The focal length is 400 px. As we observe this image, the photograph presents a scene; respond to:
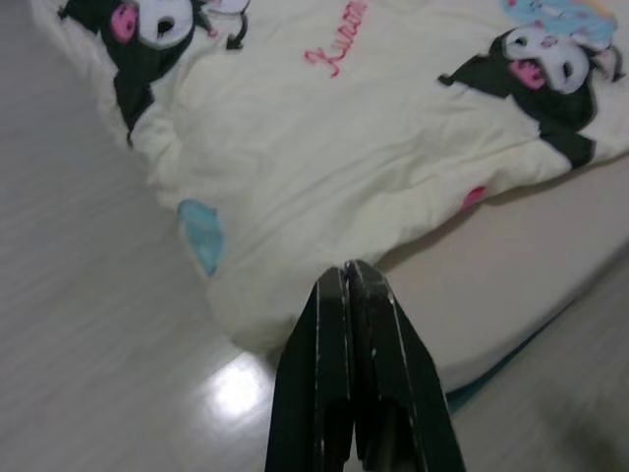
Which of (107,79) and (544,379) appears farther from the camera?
(544,379)

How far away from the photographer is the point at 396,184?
36.9 cm

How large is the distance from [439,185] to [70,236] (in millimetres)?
770

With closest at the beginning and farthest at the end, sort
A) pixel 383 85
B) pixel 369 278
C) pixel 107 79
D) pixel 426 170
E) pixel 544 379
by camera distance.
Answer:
pixel 369 278 < pixel 426 170 < pixel 383 85 < pixel 107 79 < pixel 544 379

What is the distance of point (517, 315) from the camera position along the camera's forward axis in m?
0.383

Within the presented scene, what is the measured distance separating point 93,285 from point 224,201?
0.566 meters

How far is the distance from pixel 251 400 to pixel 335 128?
20.22 inches

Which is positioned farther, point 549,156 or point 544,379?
point 544,379

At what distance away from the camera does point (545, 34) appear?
481mm

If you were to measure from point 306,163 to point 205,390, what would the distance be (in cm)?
51.6

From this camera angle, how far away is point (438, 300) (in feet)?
1.228

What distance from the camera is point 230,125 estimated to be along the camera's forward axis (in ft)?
1.333

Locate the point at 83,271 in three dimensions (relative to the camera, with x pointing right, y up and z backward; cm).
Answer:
(-48.5, -7.0, -82.1)

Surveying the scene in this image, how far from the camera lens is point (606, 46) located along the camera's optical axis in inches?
19.51

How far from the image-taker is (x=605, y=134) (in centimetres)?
45.5

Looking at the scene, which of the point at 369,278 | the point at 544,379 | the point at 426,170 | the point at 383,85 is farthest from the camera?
the point at 544,379

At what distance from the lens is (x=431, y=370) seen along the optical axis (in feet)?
0.233

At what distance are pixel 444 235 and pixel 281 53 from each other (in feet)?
0.841

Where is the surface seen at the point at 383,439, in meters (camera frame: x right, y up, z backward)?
(0.011, -0.034, -0.067)

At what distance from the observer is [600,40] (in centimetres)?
49.6

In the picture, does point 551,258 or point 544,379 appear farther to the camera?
point 544,379

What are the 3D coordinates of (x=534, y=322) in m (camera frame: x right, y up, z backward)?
(0.203, -0.080, -0.385)

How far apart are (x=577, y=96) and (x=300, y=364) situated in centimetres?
52.5
